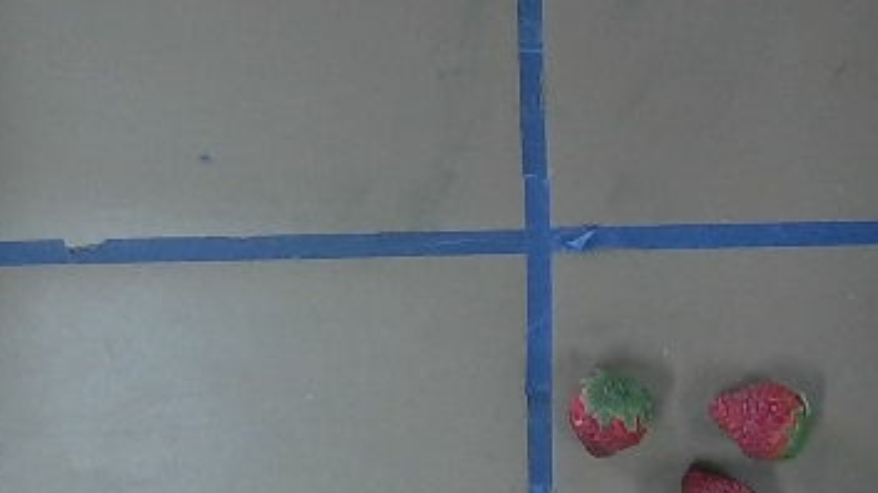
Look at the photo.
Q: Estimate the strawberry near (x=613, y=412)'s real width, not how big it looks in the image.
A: 3.0 centimeters, roughly.
